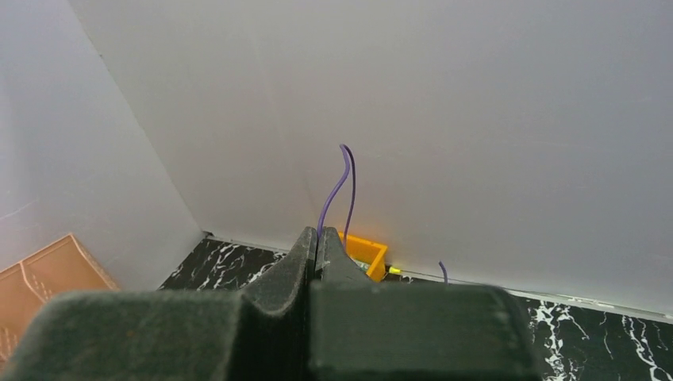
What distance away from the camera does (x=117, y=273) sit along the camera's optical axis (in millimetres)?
806

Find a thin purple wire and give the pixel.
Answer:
[353,185]

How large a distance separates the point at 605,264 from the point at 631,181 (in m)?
0.172

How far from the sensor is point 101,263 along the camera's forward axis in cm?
77.1

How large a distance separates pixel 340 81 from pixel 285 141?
0.606 ft

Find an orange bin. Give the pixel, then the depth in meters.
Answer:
(366, 254), 0.757 meters

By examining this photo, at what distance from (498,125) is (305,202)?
431mm

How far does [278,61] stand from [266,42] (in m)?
0.036

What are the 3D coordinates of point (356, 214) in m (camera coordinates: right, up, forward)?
(0.042, -0.044, 0.739)

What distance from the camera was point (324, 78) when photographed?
0.576 meters

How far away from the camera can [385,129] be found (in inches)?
23.35

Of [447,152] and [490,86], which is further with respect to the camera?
[447,152]

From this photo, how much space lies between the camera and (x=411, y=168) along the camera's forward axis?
62.0 centimetres

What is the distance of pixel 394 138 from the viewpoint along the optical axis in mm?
597

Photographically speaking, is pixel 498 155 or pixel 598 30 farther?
pixel 498 155

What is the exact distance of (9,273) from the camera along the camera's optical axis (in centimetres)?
56.7

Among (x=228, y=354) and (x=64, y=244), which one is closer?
(x=228, y=354)

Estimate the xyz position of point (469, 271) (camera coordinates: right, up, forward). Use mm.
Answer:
(273, -159, 709)

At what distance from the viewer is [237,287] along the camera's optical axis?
0.811 meters
